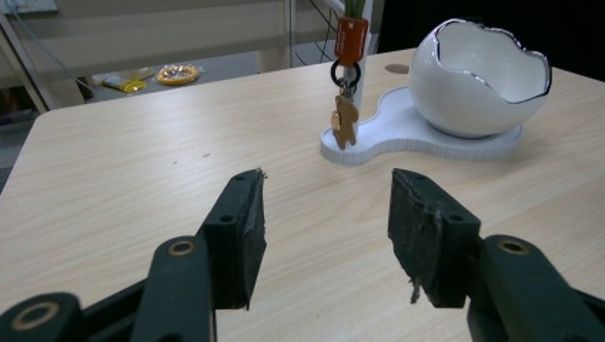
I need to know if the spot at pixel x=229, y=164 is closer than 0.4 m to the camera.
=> Yes
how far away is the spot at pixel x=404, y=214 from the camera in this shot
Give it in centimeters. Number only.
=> 9.1
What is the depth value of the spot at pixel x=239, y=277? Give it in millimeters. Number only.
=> 74
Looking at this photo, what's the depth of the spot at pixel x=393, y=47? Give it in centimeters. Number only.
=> 150.7
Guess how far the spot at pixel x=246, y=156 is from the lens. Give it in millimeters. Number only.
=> 334
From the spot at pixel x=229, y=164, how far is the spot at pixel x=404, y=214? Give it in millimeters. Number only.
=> 256
